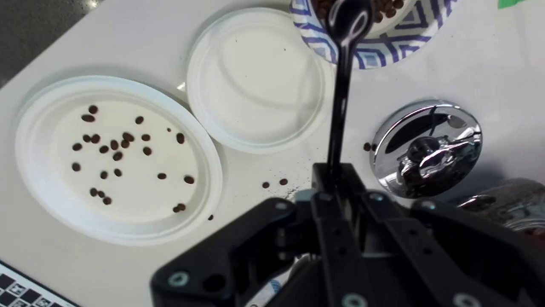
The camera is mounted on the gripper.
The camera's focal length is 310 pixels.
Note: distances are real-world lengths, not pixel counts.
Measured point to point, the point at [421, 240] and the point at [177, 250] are 40.2 cm apart.
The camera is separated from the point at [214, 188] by 36.6 cm.
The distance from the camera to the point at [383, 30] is 30.4 cm.
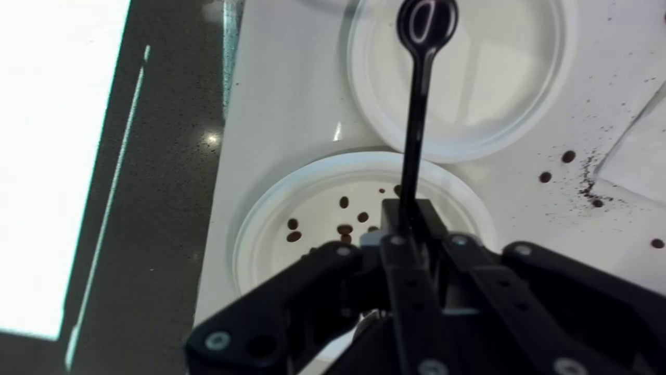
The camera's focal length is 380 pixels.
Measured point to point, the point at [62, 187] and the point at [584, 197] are 161.2 cm apart.
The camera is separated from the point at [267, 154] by 28.7 cm.
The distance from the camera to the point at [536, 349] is 7.3 cm.
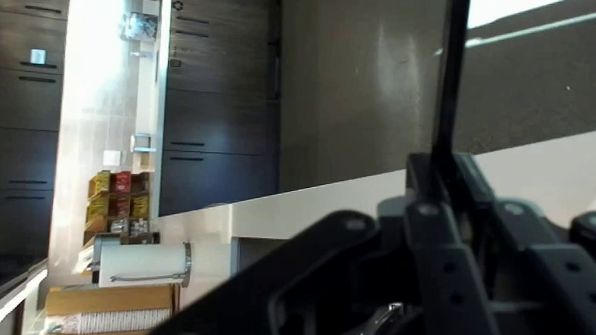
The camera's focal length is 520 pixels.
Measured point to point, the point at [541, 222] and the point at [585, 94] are 162.4 cm apart.
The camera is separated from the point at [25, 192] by 374.2 cm.
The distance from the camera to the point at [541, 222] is 12.0 cm.
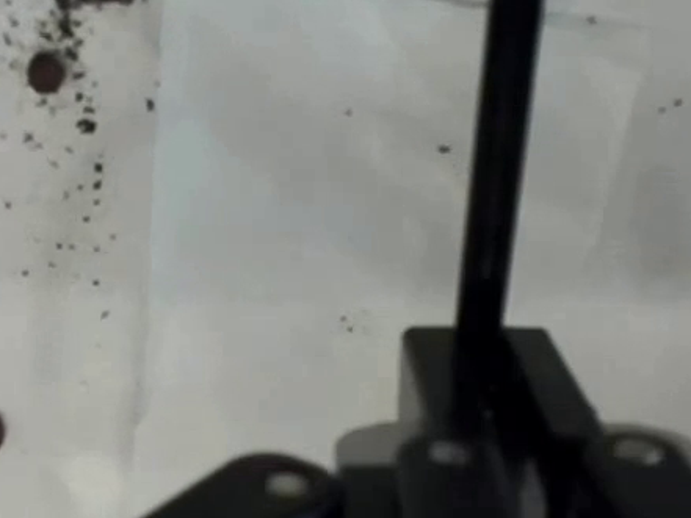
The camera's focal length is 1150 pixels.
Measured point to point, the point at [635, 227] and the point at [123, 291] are 9.5 cm apart.
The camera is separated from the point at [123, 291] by 21.8 cm.
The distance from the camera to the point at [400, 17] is 19.5 cm.
